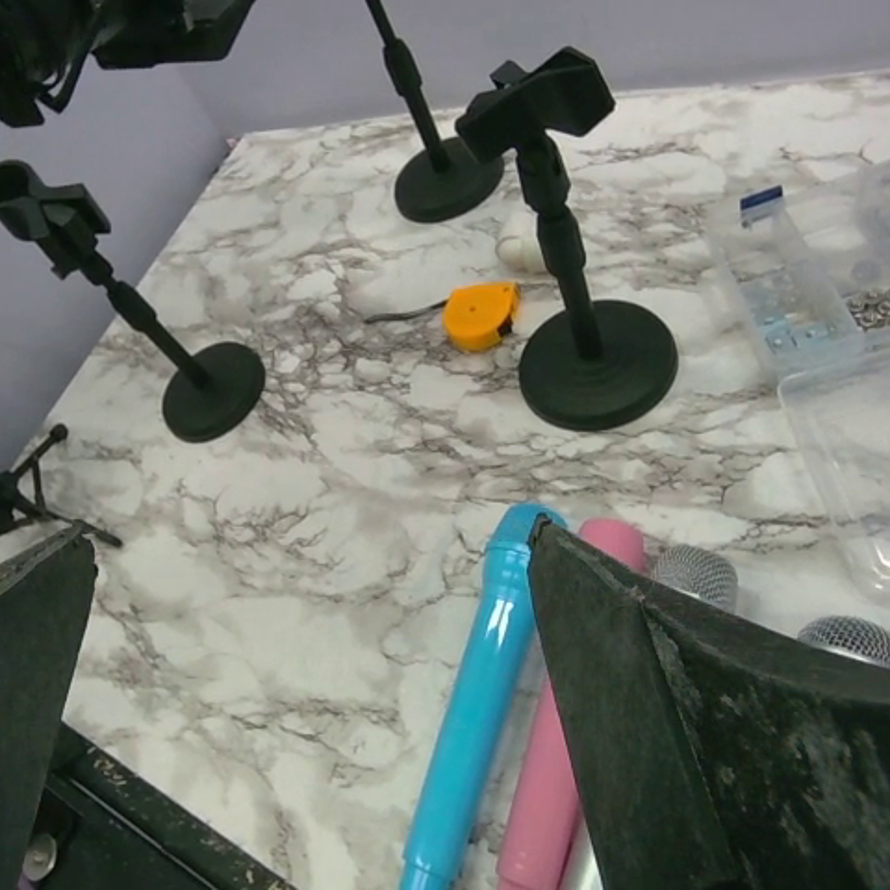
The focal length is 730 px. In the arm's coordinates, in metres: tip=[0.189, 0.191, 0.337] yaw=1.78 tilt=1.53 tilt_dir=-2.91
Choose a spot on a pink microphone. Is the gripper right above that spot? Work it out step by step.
Pink microphone: at (546, 807)
Going straight down, the gripper lands at: (590, 819)
Error right in the picture ≈ -0.017 m
Error up in the picture ≈ 0.003 m
Picture right, in the arm's axes = (cos(yaw), sin(yaw)) = (cos(1.78), sin(1.78)) = (-0.208, 0.978)
Picture up, in the arm's axes = (-sin(yaw), cos(yaw)) = (-0.978, -0.208)
Move = error right * picture right + error up * picture up = -0.017 * (-0.208, 0.978) + 0.003 * (-0.978, -0.208) = (0.001, -0.017) m
New position = tip + move = (0.189, 0.191) + (0.001, -0.017) = (0.190, 0.174) m
Distance to move = sqrt(0.001^2 + (-0.017)^2) = 0.017 m
Lined up (within 0.02 m)? 0.017 < 0.02, so yes
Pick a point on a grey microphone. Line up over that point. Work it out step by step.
Grey microphone: at (690, 570)
Going straight down, the gripper lands at: (590, 819)
Error right in the picture ≈ 0.083 m
Error up in the picture ≈ 0.105 m
Picture right, in the arm's axes = (cos(yaw), sin(yaw)) = (cos(1.78), sin(1.78)) = (-0.208, 0.978)
Picture up, in the arm's axes = (-sin(yaw), cos(yaw)) = (-0.978, -0.208)
Move = error right * picture right + error up * picture up = 0.083 * (-0.208, 0.978) + 0.105 * (-0.978, -0.208) = (-0.120, 0.059) m
New position = tip + move = (0.189, 0.191) + (-0.120, 0.059) = (0.069, 0.250) m
Distance to move = sqrt((-0.120)^2 + 0.059^2) = 0.134 m
Lined up before moving (within 0.02 m)? 0.134 >= 0.02, so no
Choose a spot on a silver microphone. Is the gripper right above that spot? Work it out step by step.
Silver microphone: at (855, 638)
Going straight down, the gripper lands at: (590, 819)
Error right in the picture ≈ 0.142 m
Error up in the picture ≈ 0.056 m
Picture right, in the arm's axes = (cos(yaw), sin(yaw)) = (cos(1.78), sin(1.78)) = (-0.208, 0.978)
Picture up, in the arm's axes = (-sin(yaw), cos(yaw)) = (-0.978, -0.208)
Move = error right * picture right + error up * picture up = 0.142 * (-0.208, 0.978) + 0.056 * (-0.978, -0.208) = (-0.084, 0.127) m
New position = tip + move = (0.189, 0.191) + (-0.084, 0.127) = (0.105, 0.318) m
Distance to move = sqrt((-0.084)^2 + 0.127^2) = 0.152 m
Lined up (within 0.02 m)? 0.152 >= 0.02, so no
